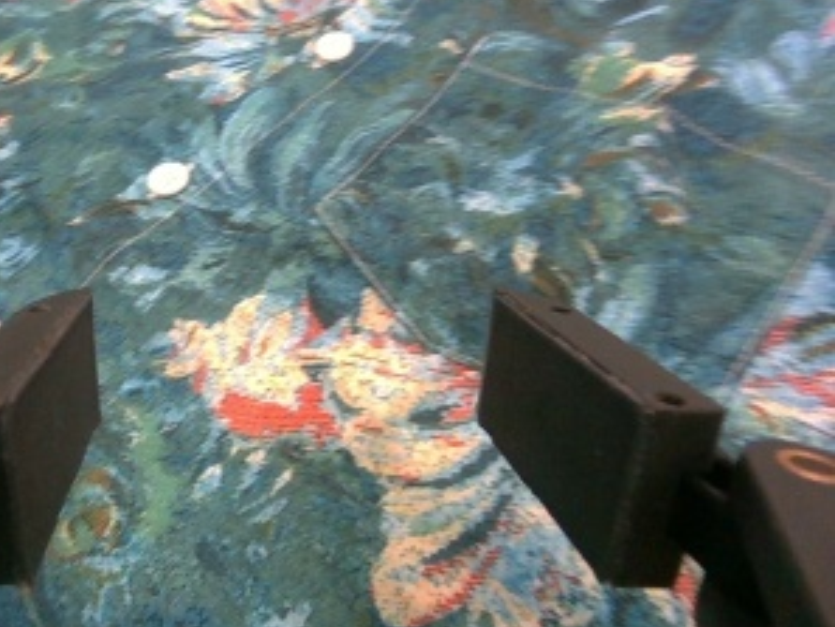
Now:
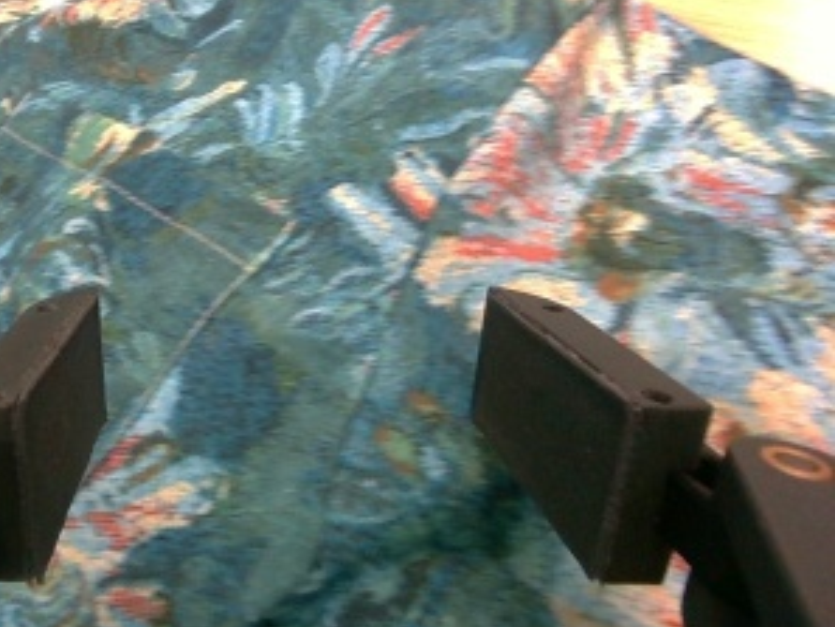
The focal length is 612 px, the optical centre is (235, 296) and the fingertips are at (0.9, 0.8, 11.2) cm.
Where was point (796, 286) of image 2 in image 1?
out of view
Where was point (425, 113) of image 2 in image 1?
out of view
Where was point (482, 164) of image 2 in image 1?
out of view
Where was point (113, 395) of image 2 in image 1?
[728, 285]
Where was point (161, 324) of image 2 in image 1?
[771, 229]
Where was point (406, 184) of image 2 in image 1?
out of view
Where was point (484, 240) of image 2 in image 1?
out of view
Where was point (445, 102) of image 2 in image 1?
out of view
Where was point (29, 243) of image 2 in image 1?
[567, 155]
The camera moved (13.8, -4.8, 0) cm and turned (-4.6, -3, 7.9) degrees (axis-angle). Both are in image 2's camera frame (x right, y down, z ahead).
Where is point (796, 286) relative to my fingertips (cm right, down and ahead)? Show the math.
In image 1: out of view, so can't triangulate
Depth by eye ≈ 10.8 cm
Right of the camera = (x - centre x) · depth / focal length = (796 - 235) · 10.8 / 612 = 9.9 cm
Down from the camera = (y - centre y) · depth / focal length = (286 - 296) · 10.8 / 612 = -0.2 cm
Offset = (right, down, depth) - fingertips = (9.9, -0.2, 10.8) - (0.9, 0.8, 11.2) = (9.0, -1.0, -0.4) cm
Between the fingers? no
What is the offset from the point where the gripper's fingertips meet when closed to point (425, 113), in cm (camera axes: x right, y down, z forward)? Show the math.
In image 1: out of view, so can't triangulate
Depth by eye ≈ 13.7 cm
Right of the camera = (x - centre x) · depth / focal length = (425 - 235) · 13.7 / 612 = 4.3 cm
Down from the camera = (y - centre y) · depth / focal length = (113 - 296) · 13.7 / 612 = -4.1 cm
Offset = (right, down, depth) - fingertips = (4.3, -4.1, 13.7) - (0.9, 0.8, 11.2) = (3.4, -4.9, 2.5) cm
Between the fingers? no
